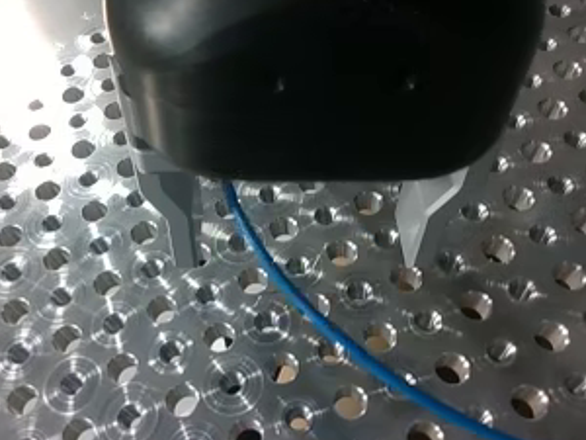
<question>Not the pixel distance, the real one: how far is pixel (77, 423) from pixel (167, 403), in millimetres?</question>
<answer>25 mm</answer>
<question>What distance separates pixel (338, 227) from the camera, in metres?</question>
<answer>0.186 m</answer>
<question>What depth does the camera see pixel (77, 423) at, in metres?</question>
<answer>0.157 m</answer>
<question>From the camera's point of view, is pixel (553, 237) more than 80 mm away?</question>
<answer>Yes</answer>
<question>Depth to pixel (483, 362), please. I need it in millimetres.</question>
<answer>161 mm</answer>
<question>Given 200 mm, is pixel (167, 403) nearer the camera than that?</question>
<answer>Yes</answer>
